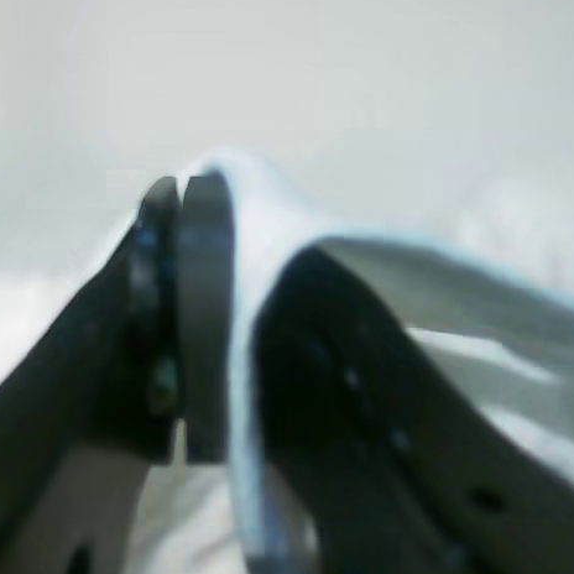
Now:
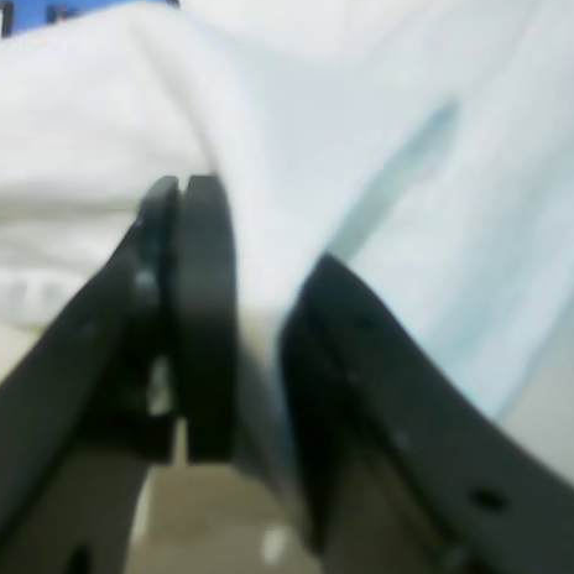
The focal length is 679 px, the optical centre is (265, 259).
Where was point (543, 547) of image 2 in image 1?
on the gripper
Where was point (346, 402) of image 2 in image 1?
on the gripper
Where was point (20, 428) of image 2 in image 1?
on the gripper
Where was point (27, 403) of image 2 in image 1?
on the gripper
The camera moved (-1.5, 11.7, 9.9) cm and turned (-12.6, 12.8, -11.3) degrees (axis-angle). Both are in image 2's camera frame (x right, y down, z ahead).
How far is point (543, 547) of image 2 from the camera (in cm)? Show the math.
Match in image 1: it moves with the camera, so can't triangulate
Estimated depth ~ 5.4 cm
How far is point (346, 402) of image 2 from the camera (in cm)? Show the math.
Match in image 1: it moves with the camera, so can't triangulate
Estimated depth ~ 7.7 cm
